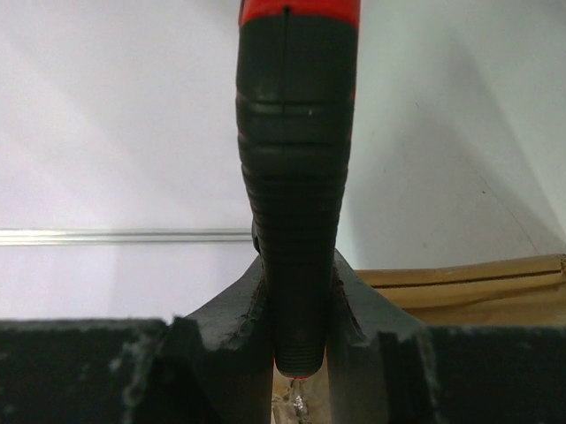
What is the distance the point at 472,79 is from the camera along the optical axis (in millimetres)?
354

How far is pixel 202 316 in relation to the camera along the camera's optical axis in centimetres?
8.6

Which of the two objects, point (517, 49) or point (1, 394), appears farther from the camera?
point (517, 49)

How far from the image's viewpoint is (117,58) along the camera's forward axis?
614 millimetres

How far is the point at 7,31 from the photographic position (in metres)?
0.557

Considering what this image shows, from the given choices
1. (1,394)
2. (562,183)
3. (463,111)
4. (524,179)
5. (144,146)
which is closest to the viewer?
(1,394)

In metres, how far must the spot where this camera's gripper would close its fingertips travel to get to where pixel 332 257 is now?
0.056

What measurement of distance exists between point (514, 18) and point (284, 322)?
34.0 cm

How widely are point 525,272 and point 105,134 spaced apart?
722 millimetres

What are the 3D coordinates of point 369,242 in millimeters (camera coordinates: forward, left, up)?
(562, -129, -46)

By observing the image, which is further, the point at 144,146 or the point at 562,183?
the point at 144,146

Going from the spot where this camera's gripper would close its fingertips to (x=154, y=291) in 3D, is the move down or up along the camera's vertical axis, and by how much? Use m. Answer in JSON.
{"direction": "down", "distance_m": 0.181}

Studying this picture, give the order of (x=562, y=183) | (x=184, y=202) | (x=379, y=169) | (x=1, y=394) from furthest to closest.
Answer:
(x=184, y=202), (x=379, y=169), (x=562, y=183), (x=1, y=394)

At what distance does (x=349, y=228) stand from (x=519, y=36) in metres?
0.382

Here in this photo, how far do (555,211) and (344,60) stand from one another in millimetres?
281

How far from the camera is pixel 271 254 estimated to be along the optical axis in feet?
0.296

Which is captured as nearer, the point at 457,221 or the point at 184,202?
the point at 457,221

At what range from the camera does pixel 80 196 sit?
865 mm

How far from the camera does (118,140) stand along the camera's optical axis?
2.461 ft

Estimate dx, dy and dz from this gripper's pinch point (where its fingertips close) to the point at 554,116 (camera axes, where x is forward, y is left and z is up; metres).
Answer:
(0.120, -0.194, 0.089)

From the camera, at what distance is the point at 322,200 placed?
0.077m

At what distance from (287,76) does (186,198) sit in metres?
0.892

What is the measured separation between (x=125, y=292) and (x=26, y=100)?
0.484 meters

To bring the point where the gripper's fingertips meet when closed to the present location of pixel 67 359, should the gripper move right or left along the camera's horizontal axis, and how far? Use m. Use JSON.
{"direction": "left", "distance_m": 0.026}

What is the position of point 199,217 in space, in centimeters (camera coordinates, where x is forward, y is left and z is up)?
(99.4, 21.4, -1.5)

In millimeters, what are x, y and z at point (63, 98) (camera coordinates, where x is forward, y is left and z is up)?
(657, 370, 192)

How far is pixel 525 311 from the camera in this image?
23.1 centimetres
